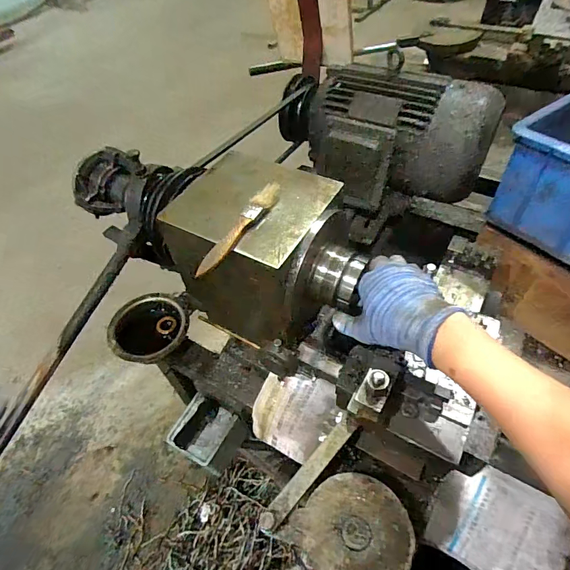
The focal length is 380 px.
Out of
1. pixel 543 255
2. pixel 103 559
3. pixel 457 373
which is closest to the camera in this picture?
pixel 457 373

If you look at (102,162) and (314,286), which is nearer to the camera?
(314,286)

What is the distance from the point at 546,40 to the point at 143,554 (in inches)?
66.83

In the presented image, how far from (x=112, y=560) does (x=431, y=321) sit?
1.235 metres

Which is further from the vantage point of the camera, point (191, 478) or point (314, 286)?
point (191, 478)

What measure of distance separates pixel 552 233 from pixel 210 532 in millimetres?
1110

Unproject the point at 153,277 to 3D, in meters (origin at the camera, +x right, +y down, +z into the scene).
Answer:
(-0.587, -0.035, 1.709)

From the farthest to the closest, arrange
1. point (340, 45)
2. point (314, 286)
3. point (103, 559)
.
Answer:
point (103, 559) > point (340, 45) > point (314, 286)

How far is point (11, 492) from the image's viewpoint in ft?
3.972

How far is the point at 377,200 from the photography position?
65.1 centimetres

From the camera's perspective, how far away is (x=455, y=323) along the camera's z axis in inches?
12.97

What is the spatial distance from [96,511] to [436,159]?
1.338 metres

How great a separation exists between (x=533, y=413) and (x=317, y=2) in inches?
34.11

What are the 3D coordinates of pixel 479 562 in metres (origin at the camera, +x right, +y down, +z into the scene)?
(0.235, 0.336, 0.464)

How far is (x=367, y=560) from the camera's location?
0.339 metres

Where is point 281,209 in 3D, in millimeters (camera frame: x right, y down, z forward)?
(-4, -88, 447)

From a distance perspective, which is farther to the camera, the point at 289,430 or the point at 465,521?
the point at 289,430

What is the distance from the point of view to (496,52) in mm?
1069

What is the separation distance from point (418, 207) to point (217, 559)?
1041 mm

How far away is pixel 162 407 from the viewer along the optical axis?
137.4 cm

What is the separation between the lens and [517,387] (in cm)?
27.6

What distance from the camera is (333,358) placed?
511 mm

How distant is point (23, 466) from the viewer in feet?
4.133
